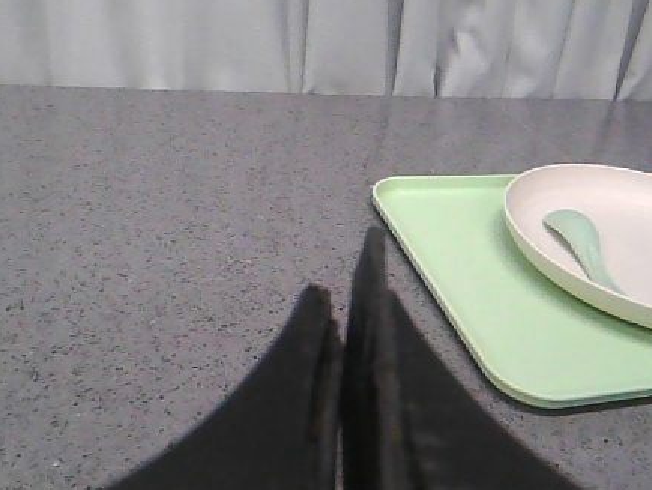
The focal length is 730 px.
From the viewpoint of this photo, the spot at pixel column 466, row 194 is 62.4 cm away.
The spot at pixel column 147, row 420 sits 37.3 cm from the camera.
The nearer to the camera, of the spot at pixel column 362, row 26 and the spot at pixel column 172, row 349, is the spot at pixel column 172, row 349.
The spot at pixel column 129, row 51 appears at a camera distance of 74.2 cm.
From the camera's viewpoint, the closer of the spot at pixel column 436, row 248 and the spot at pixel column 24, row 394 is the spot at pixel column 24, row 394.
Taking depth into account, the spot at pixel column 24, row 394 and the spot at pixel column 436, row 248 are 28.8 cm apart.
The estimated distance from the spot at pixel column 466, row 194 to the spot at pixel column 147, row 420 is 34.8 cm.
